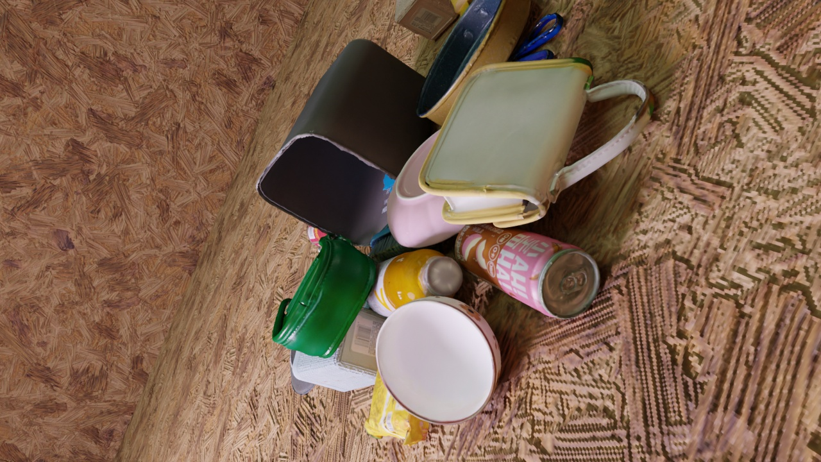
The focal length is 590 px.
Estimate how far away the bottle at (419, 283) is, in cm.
62.5
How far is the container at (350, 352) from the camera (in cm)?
72.8
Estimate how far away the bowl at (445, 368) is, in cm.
53.5
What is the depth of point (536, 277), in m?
0.476
